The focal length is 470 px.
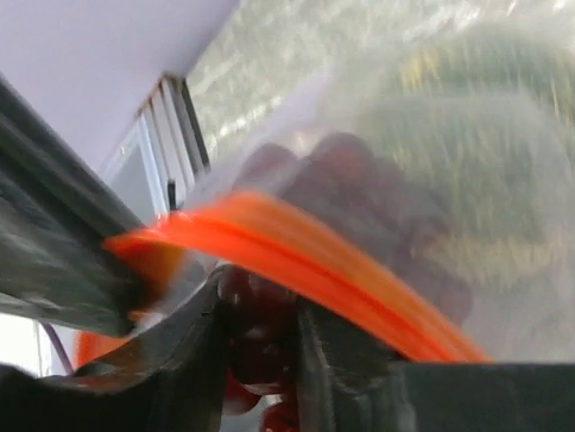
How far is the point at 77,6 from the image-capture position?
1.706 feet

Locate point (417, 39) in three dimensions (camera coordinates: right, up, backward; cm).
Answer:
(9.9, 13.3, -35.7)

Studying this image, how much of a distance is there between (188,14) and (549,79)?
0.43 m

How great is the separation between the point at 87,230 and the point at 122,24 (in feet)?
1.86

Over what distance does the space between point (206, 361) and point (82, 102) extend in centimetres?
62.0

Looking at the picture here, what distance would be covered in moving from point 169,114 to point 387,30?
1.094ft

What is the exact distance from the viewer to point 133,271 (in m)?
0.07

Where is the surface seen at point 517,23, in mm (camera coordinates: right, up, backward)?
(148, 124, -303)

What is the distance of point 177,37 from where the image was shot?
1.943 ft

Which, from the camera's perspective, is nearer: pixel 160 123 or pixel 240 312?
pixel 240 312

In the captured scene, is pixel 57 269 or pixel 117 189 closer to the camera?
pixel 57 269

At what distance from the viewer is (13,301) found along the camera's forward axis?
70 mm

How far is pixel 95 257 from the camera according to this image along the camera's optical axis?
0.07 metres

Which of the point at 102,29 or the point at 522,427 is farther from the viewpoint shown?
the point at 102,29

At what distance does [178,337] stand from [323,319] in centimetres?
3.1

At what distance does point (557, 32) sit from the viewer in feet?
0.94

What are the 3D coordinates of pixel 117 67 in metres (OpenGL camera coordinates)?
(-0.222, 0.193, -0.603)

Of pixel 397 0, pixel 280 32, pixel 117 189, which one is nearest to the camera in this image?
pixel 397 0

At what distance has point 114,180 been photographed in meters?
0.71

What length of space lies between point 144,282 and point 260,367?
0.06 meters

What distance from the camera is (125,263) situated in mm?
68

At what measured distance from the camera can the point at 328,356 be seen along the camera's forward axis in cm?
8.2

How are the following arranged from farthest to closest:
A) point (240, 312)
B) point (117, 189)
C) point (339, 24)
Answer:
point (117, 189) > point (339, 24) > point (240, 312)
